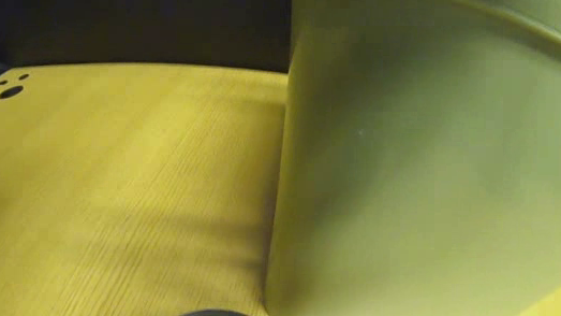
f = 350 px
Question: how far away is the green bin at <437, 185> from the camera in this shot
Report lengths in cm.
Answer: 11.3cm

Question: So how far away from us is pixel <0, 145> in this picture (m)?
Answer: 0.382m

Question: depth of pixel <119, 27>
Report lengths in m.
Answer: 0.525m

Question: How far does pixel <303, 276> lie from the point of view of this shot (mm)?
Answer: 167mm

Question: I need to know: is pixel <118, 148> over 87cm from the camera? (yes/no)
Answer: No

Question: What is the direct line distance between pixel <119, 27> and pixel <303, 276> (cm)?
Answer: 56.9cm

